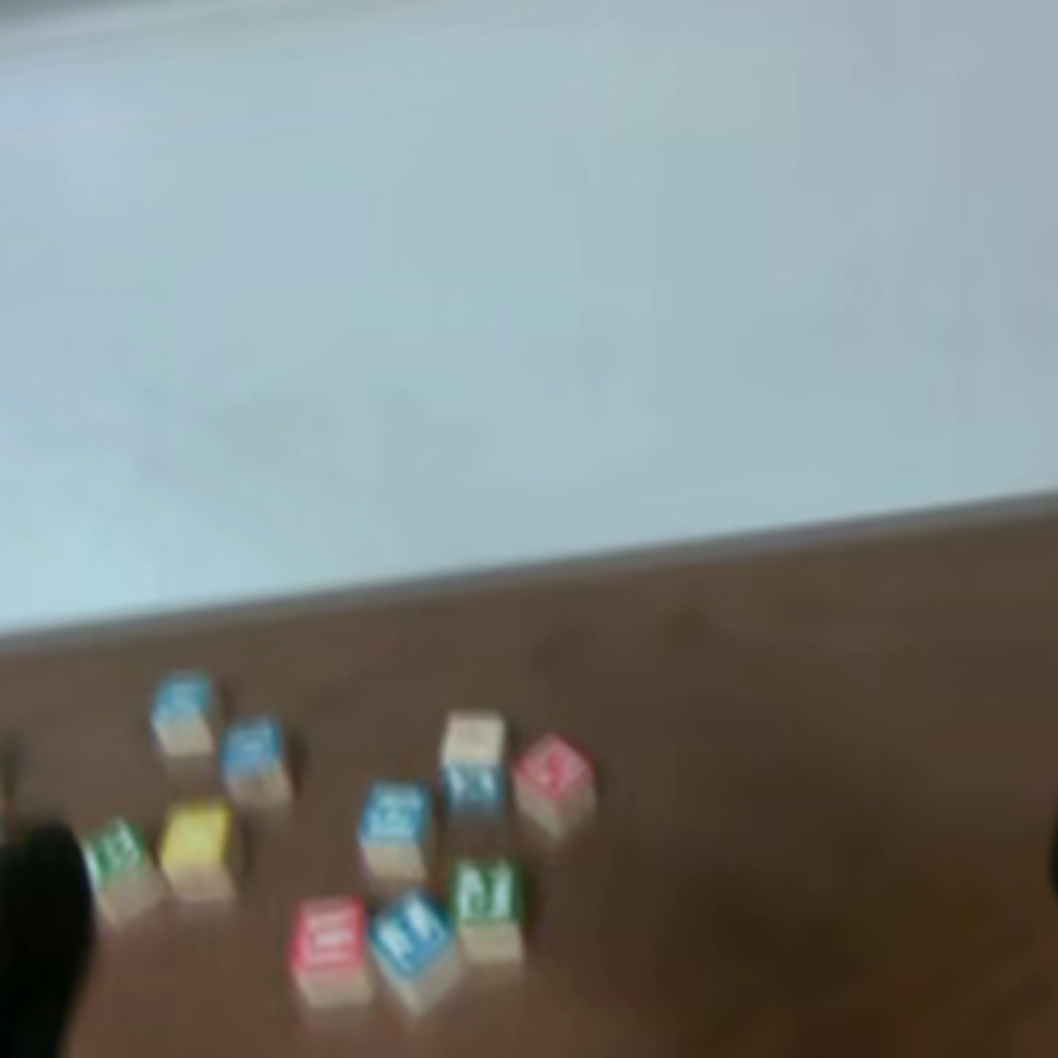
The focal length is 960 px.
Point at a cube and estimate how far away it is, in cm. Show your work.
Location: (330, 974)
Edge pixels: (289, 958), (362, 950)
Span in pixels = sqrt((362 - 289)^2 + (958 - 950)^2) = 73 px
True span ≈ 3.2 cm
Depth = focal length * true span / span in pixels = 960 * 3.2 / 73 = 42.1 cm
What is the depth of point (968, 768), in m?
0.490
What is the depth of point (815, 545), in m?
0.654
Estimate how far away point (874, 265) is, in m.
0.564
